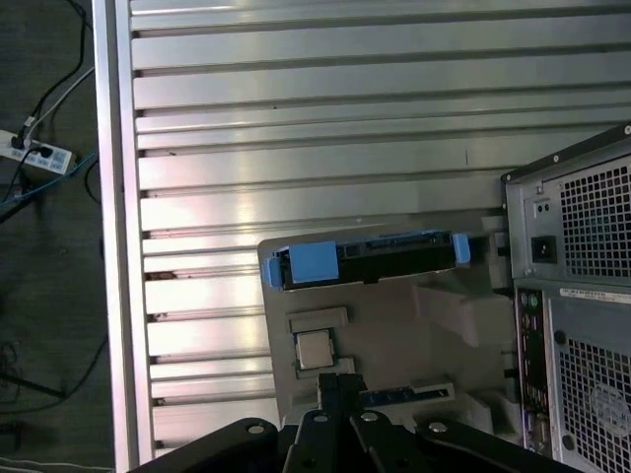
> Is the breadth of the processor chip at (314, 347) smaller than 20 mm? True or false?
false
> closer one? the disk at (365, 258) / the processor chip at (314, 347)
the disk
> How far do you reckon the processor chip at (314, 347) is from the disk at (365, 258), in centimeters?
16.3 cm
